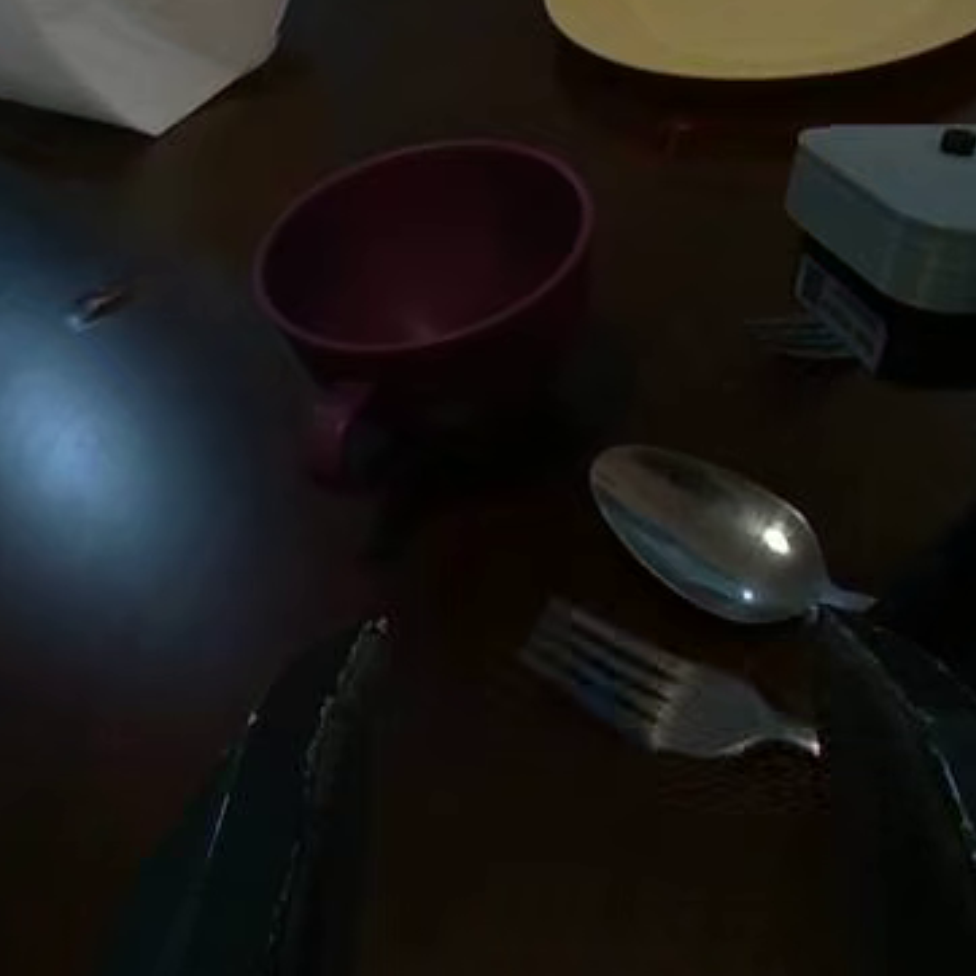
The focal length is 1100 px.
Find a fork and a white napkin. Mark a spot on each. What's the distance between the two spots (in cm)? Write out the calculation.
Fork: at (667, 702), depth ≈ 24.8 cm
White napkin: at (141, 1), depth ≈ 48.5 cm
Offset in the image plane ≈ 33.6 cm
Depth offset = 48.5 - 24.8 = 23.7 cm
Total distance = √(offset in the image plane² + depth offset²) = √(33.6² + 23.7²) = 41.1 cm
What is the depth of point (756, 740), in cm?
23.7
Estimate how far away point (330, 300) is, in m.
0.32
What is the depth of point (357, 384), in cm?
27.9
